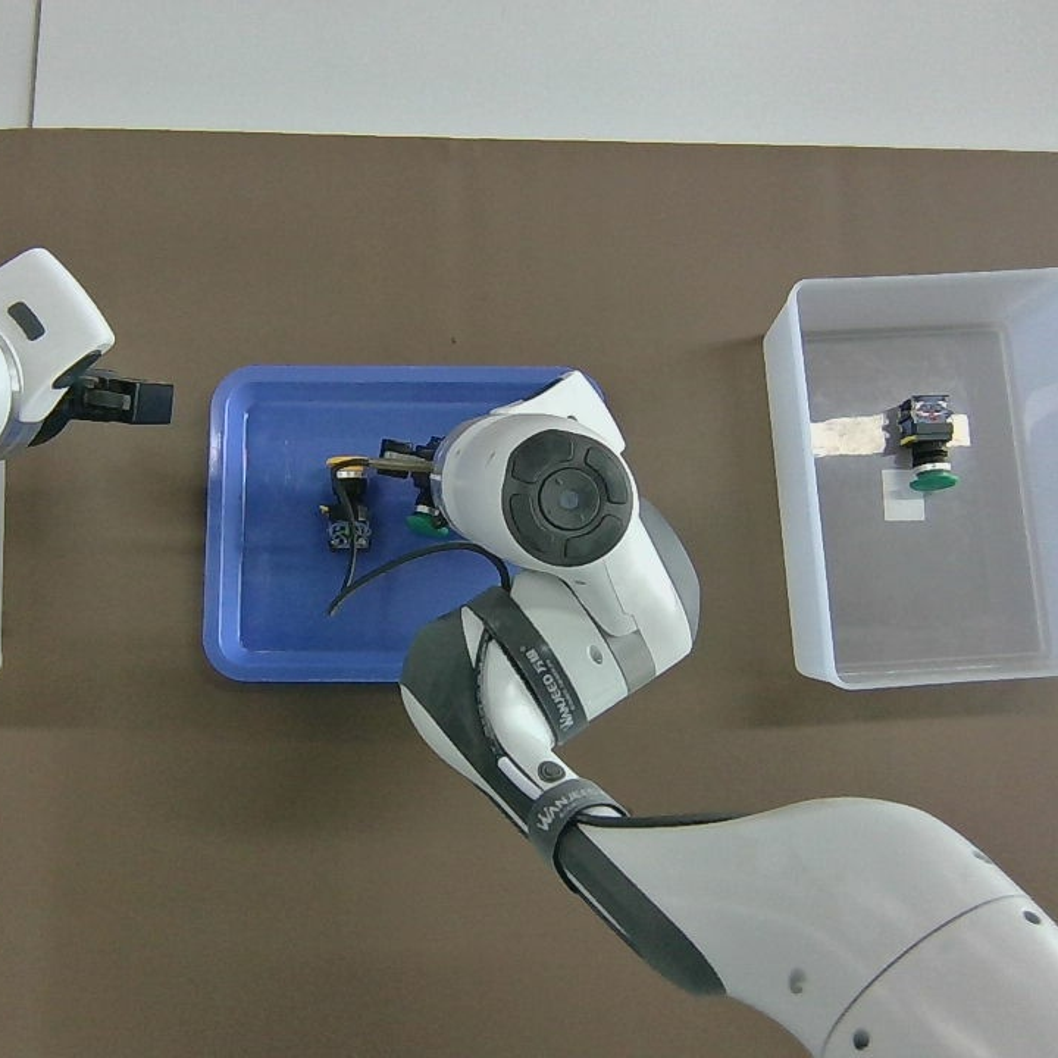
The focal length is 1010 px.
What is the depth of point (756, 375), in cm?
89.9
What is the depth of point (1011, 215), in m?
0.93
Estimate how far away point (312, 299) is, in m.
0.91
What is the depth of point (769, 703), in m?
0.86
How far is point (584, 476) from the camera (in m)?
0.52
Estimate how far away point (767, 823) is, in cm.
44.6
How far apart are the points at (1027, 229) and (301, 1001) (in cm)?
93.5
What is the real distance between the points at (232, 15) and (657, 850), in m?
0.85
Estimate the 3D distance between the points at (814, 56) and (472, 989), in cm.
89.6
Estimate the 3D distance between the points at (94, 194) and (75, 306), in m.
0.43
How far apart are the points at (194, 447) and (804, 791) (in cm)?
60.3
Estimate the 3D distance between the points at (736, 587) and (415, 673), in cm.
40.7
